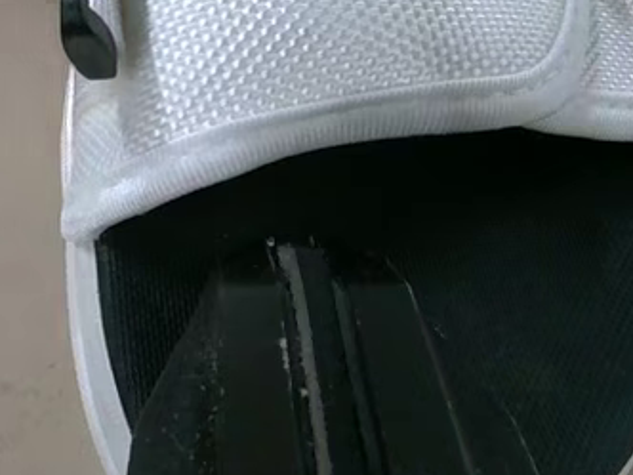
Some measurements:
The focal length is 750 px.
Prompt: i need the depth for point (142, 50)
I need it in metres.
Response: about 0.089 metres

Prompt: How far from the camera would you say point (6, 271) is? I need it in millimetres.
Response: about 122 millimetres

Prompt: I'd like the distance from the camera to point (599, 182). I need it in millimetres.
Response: about 126 millimetres

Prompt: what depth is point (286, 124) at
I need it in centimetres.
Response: about 8.6 centimetres

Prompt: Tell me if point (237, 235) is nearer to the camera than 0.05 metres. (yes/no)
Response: no

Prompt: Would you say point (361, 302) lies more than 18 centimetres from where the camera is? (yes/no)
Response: no

